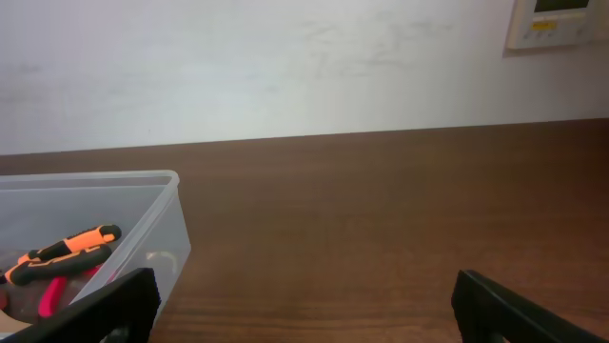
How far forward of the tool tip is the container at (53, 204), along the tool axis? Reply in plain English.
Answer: In the gripper's forward direction, the gap from the tips to the container at (53, 204) measures 0.232 m.
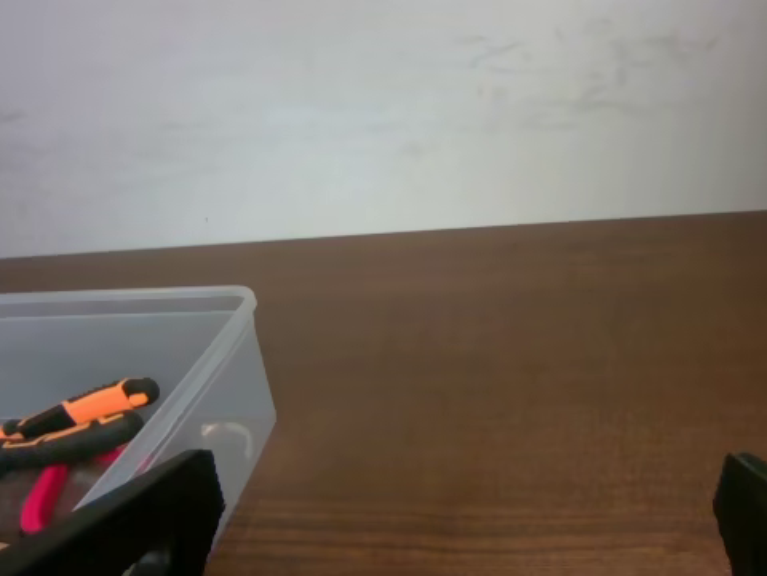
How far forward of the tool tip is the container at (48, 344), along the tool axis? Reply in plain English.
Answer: In the gripper's forward direction, the gap from the tips to the container at (48, 344) measures 0.231 m.
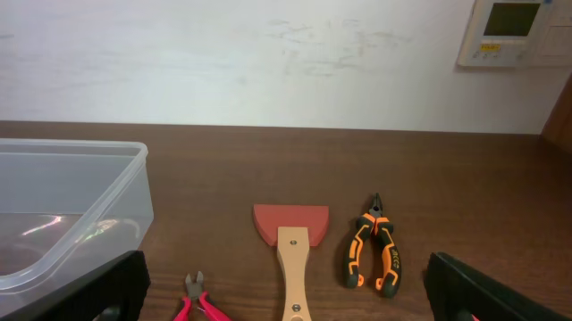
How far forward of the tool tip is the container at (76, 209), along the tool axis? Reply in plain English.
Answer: In the gripper's forward direction, the gap from the tips to the container at (76, 209) measures 0.226 m.
